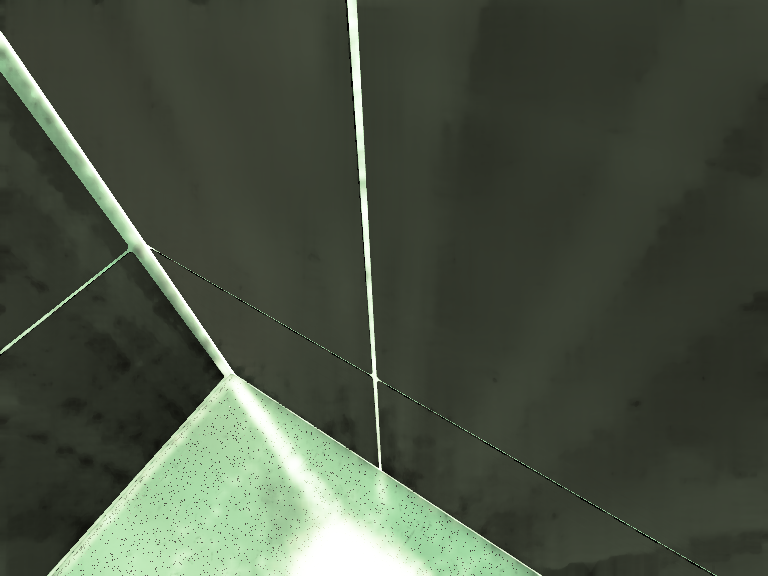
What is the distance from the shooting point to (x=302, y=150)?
0.188 meters

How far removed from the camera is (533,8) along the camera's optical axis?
0.336 ft

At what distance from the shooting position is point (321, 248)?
0.240m

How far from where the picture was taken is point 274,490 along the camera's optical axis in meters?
0.579

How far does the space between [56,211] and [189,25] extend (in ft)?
0.855

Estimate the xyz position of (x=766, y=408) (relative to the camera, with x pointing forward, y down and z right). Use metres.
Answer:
(0.150, 0.042, 0.133)

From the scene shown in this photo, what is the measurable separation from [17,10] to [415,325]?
277 millimetres

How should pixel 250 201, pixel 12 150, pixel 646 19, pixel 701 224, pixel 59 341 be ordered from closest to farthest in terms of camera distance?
pixel 646 19 → pixel 701 224 → pixel 250 201 → pixel 12 150 → pixel 59 341

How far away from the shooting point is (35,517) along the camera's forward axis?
0.464 m

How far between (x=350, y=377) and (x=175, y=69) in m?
0.258

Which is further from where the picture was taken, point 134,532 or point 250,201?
point 134,532

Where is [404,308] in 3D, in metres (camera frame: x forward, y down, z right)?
(0.237, 0.011, 0.011)

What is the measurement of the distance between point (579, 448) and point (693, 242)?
0.160m

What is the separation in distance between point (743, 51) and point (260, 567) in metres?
0.629

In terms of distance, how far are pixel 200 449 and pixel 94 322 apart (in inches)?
10.71

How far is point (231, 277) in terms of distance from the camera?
35.6cm

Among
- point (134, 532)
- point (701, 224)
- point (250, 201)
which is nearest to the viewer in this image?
point (701, 224)

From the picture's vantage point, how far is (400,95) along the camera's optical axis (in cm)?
14.0

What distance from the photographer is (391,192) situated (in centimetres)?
17.6

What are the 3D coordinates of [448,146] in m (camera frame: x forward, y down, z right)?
(0.144, -0.047, 0.022)

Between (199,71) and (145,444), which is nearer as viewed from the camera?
(199,71)

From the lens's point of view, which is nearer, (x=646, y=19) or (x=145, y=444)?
(x=646, y=19)

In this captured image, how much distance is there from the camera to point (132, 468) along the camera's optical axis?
22.38 inches
